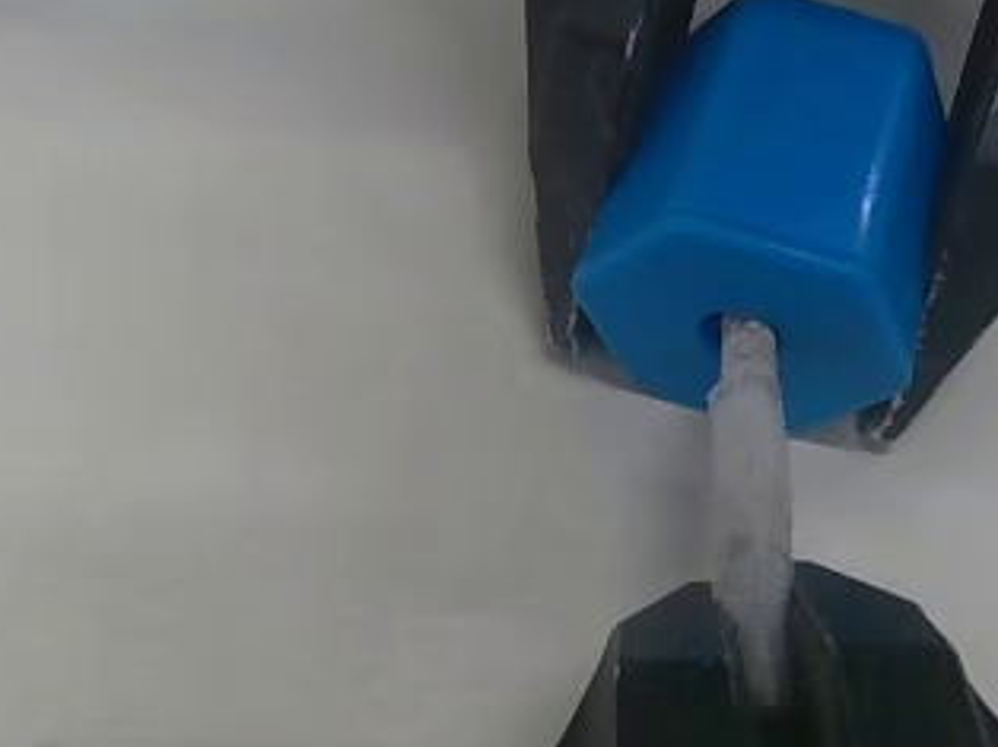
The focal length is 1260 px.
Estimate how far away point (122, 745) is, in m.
0.104
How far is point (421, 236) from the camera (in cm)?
13.1
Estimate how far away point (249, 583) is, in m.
0.112
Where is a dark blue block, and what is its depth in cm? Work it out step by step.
Position in the image: (770, 220)
Edges: (623, 170), (929, 244)
Size in pixels = √((929 − 623)² + (244 − 170)²) = 315 px
True size ≈ 2.8 cm
Distance from the camera = focal length × true size / size in pixels = 1260 × 2.8 / 315 = 11.2 cm
